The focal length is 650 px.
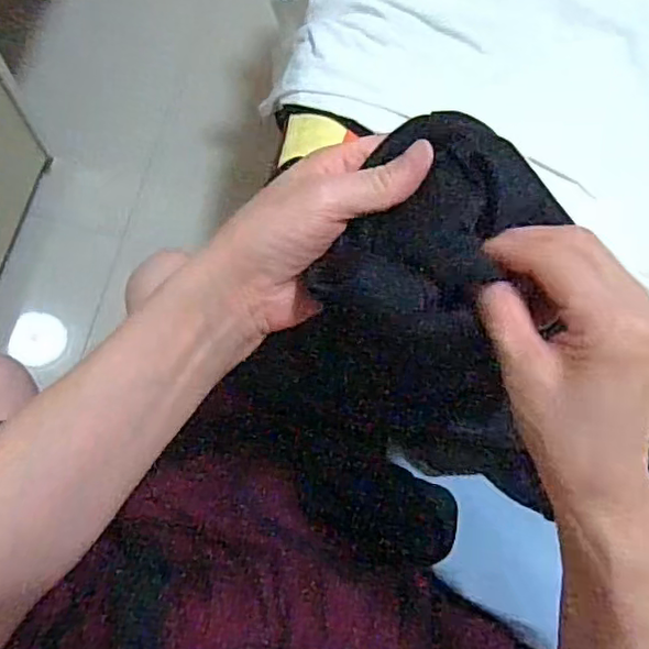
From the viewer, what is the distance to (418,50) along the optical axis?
2.362 feet

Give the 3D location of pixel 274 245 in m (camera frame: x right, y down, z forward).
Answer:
(-0.024, -0.036, 0.287)

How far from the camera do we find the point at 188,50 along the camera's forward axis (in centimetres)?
138.1

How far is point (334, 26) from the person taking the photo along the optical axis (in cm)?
72.3

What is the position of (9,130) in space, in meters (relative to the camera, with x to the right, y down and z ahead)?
(-0.486, -0.299, 0.933)

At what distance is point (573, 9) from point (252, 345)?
64.1 centimetres

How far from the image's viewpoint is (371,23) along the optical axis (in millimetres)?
725

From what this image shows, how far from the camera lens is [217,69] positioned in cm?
141.3

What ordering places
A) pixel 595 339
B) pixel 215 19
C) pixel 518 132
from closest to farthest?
pixel 595 339 → pixel 518 132 → pixel 215 19

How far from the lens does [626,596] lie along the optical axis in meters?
0.287

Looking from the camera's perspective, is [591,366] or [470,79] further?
[470,79]

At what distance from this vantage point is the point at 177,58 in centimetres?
137.9

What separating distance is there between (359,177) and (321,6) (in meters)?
0.553

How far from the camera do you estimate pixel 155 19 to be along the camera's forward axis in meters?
1.322

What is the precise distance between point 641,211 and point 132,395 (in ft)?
1.951

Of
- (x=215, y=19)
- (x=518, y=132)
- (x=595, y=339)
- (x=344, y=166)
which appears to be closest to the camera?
(x=595, y=339)

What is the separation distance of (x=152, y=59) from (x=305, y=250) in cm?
126.0

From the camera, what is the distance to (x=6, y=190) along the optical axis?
0.985 metres

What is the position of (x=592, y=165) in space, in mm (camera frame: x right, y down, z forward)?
(281, -172, 706)

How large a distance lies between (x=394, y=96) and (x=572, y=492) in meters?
0.541

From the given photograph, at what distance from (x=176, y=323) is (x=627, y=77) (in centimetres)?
65.5

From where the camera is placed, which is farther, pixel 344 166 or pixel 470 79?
pixel 470 79

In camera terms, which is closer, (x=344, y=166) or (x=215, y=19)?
(x=344, y=166)
